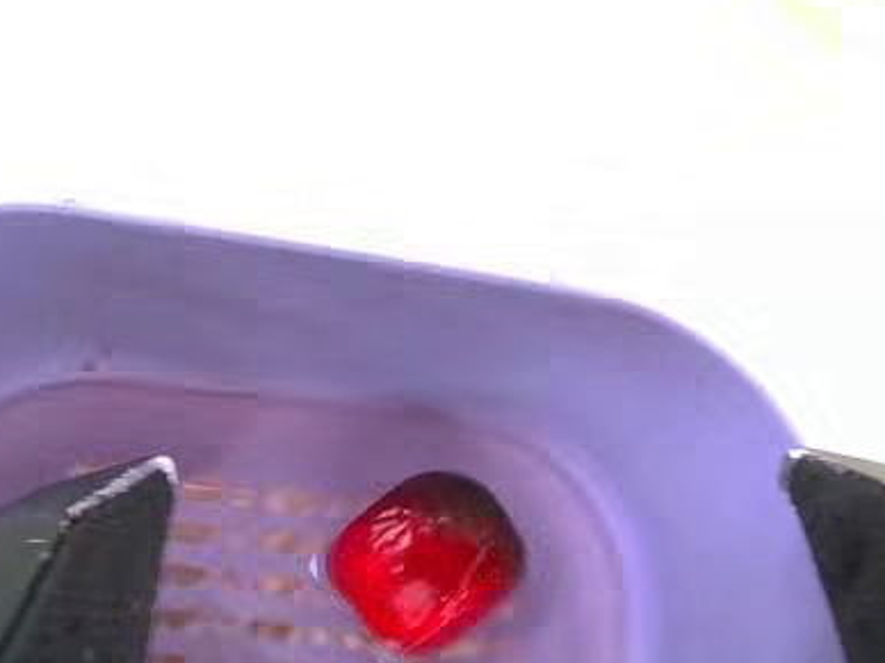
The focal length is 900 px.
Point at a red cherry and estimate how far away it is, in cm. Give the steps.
Position in the image: (432, 557)
Opposite edges: (360, 614), (498, 505)
Size in pixels = √((498 - 360)² + (614 - 505)²) = 176 px
Real size ≈ 3.2 cm
Depth = focal length × real size / size in pixels = 900 × 3.2 / 176 = 16.4 cm
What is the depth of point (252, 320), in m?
0.139
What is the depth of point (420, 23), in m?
0.222
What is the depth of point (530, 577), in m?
0.172
